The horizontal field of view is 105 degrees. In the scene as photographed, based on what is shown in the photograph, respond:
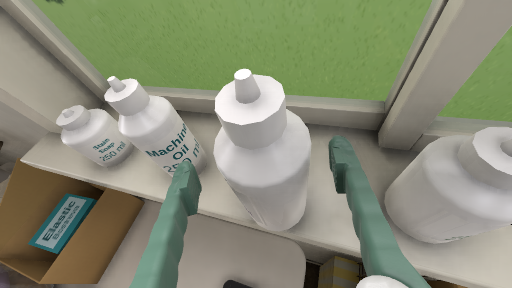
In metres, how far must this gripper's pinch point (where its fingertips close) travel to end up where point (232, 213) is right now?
0.110

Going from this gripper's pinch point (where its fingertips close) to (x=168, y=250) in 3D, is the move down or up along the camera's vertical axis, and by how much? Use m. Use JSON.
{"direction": "down", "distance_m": 0.034}

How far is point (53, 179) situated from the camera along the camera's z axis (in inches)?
24.73

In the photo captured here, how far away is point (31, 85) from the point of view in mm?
330

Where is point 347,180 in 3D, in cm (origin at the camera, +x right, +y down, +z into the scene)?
(5.5, 2.2, 11.8)

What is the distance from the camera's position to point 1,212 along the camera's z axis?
1.743ft

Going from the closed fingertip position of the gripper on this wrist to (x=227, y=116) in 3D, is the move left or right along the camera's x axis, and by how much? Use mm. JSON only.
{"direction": "left", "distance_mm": 20}

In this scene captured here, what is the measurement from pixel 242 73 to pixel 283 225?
16.8cm

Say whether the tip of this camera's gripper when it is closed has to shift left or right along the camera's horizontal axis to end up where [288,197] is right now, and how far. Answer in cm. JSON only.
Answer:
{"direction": "right", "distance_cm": 2.0}

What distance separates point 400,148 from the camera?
0.257 meters

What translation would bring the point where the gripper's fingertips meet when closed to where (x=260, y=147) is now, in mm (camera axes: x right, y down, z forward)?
(-2, -17, -59)

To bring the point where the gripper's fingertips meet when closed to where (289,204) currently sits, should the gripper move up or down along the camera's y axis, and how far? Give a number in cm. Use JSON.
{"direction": "down", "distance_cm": 3.1}

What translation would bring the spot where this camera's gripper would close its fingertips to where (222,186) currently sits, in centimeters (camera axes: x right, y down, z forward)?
(-5.2, 4.1, 10.1)

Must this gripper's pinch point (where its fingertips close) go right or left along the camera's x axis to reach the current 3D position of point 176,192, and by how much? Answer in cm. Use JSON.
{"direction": "left", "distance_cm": 6.1}

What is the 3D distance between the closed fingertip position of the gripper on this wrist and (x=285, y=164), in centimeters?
5.5

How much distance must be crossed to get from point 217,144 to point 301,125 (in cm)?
6.1

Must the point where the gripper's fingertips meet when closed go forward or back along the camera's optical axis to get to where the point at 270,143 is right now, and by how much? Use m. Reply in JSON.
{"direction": "back", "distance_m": 0.059}

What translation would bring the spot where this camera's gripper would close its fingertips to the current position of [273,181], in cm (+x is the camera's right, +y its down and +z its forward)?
(0.6, 0.5, -5.3)

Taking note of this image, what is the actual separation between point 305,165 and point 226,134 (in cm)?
5.7

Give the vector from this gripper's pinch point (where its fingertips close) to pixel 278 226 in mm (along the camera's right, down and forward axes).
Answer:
(19, 68, 33)
